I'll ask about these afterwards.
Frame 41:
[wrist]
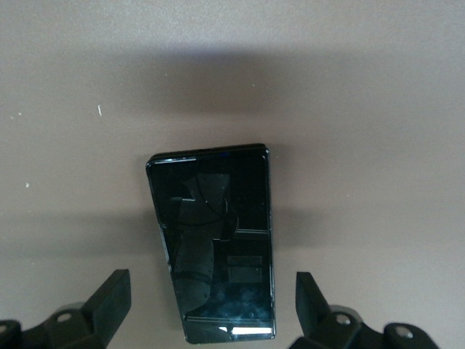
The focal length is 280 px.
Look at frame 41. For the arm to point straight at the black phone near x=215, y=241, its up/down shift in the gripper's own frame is 1.5 cm up.
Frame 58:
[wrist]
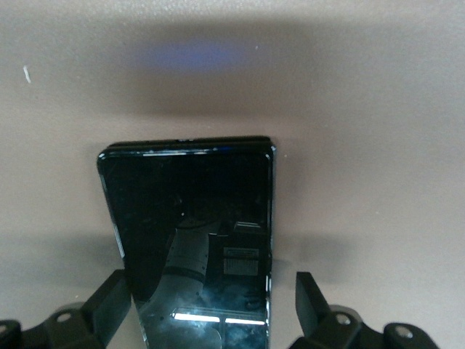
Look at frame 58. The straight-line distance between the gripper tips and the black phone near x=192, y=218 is 5.8 cm.
